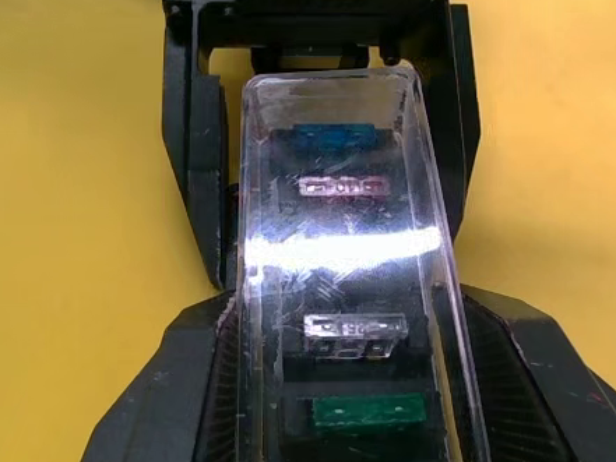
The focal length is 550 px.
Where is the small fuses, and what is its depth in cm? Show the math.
Position in the image: (370, 412)
Edge pixels: (313, 415), (425, 411)
Apparent span = √((425 − 313)² + (415 − 411)²) = 112 px
True span ≈ 1.7 cm
Depth = focal length × true span / apparent span = 550 × 1.7 / 112 = 8.3 cm
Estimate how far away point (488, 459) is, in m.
0.076
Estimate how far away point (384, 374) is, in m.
0.087
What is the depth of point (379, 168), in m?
0.109
